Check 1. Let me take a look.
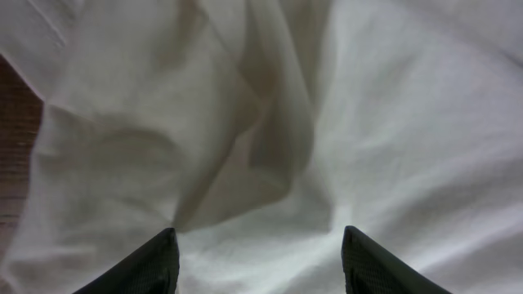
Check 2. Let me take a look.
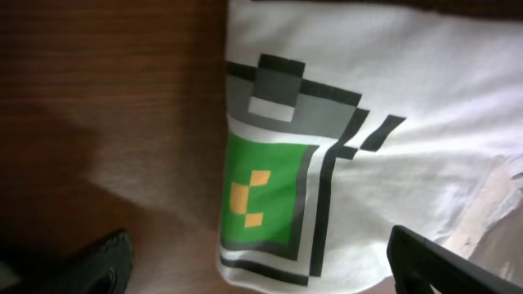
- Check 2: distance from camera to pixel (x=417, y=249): 7.9 centimetres
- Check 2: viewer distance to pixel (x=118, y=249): 8.9 centimetres
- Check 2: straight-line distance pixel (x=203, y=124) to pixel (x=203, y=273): 12.1 centimetres
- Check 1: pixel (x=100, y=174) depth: 9.6 centimetres
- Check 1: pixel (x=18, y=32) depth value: 8.3 centimetres
